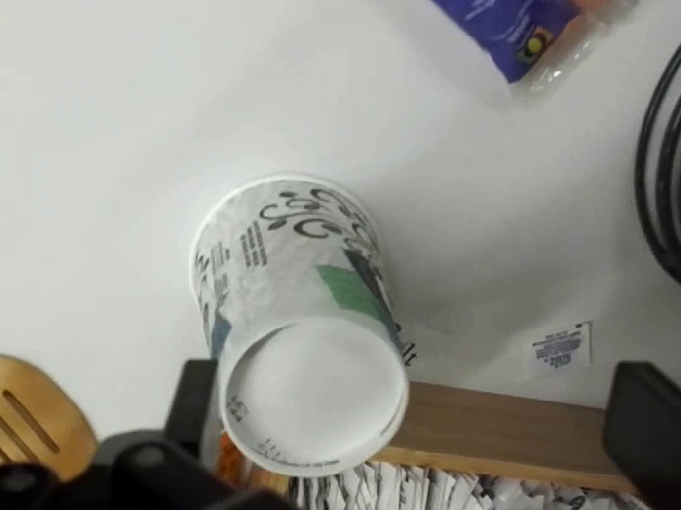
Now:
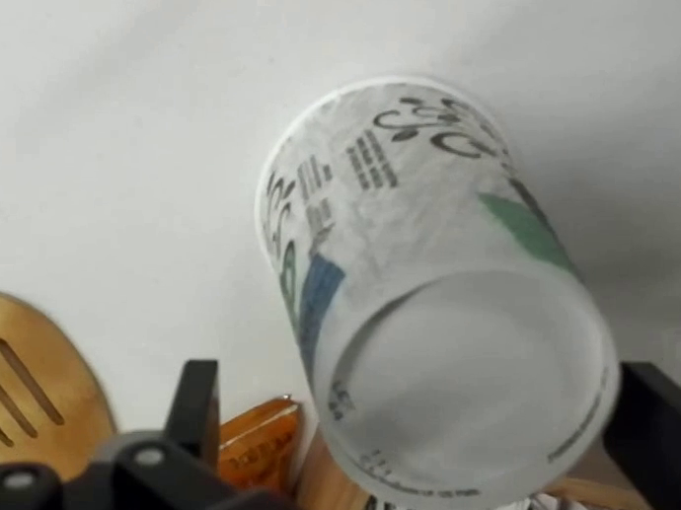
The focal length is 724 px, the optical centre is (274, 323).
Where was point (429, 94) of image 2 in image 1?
[303, 187]
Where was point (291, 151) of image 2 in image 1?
[208, 235]
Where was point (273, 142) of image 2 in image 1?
[198, 227]
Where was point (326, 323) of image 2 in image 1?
[221, 360]
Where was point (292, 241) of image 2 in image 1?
[207, 303]
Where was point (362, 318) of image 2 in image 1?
[238, 356]
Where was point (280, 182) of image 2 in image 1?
[201, 259]
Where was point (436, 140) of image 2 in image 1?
[298, 227]
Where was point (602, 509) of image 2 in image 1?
[461, 473]
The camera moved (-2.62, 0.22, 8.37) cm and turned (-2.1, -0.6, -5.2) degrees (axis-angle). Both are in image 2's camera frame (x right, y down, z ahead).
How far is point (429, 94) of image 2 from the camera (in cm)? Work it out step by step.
Same point in image 1: (303, 187)
Lens distortion: small
Without the rotation = (303, 187) rotated by (2.1, 0.6, 5.2) degrees = (324, 163)
Shift in x = 324 - 429 = -105 px
Pixels from centre = 324 - 274 = 50 px
Depth = (focal length * move right - pixels from centre * move ahead) / shift = (724 * (-2.62) - 50 * 8.37) / (-105) = (-1896.88 - 418.5) / (-105) = -2315.38 / (-105) = 22.1 cm
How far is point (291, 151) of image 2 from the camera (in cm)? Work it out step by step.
Same point in image 1: (208, 235)
Lens distortion: small
Without the rotation = (208, 235) rotated by (2.1, 0.6, 5.2) degrees = (225, 203)
Shift in x = 225 - 291 = -66 px
Pixels from centre = 225 - 274 = -49 px
Depth = (focal length * move right - pixels from centre * move ahead) / shift = (724 * (-2.62) - (-49) * 8.37) / (-66) = (-1896.88 - (-410.13)) / (-66) = -1486.75 / (-66) = 22.5 cm
